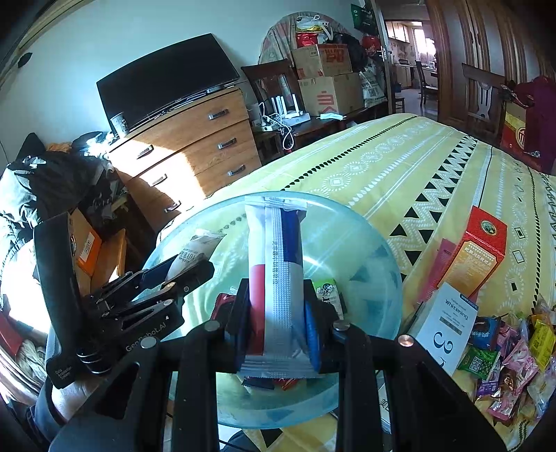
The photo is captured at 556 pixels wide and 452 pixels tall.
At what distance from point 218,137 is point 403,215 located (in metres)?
0.976

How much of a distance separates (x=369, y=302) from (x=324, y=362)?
0.911ft

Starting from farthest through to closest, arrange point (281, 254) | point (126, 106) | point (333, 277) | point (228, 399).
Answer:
1. point (126, 106)
2. point (333, 277)
3. point (228, 399)
4. point (281, 254)

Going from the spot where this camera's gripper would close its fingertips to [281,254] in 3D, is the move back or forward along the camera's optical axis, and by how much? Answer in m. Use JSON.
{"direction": "back", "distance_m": 0.023}

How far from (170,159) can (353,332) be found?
1118 mm

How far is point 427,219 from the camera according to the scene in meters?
0.401

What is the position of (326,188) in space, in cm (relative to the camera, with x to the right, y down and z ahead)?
(12.9, -11.5, 54.9)

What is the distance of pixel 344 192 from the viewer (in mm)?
522

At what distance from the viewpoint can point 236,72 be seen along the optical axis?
1.045 meters

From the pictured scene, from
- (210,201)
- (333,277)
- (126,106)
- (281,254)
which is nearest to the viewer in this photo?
(281,254)

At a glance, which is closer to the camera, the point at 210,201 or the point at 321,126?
the point at 210,201

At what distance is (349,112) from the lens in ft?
4.520

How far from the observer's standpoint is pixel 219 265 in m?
0.410

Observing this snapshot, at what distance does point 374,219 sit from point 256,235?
39.9cm

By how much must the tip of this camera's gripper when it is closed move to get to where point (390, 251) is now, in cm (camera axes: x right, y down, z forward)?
(13.7, -1.2, 10.6)

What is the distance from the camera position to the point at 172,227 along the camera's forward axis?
539mm

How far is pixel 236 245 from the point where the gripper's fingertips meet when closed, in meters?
0.328

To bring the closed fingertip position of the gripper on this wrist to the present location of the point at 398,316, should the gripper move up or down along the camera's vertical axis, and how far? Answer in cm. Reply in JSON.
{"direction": "down", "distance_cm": 4.8}

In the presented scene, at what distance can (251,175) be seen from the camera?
66.0 cm

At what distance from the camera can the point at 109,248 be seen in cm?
72.3

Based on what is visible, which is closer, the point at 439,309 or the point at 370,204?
the point at 439,309

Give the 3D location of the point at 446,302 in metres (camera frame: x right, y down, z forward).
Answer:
(0.178, 0.074, 0.162)

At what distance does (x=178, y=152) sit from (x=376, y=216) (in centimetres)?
95.8

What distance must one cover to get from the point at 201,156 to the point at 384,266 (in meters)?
1.064

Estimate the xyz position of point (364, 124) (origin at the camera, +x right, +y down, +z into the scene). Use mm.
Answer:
(414, -513, 866)

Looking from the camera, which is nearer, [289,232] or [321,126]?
[289,232]

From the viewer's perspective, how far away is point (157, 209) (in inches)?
40.31
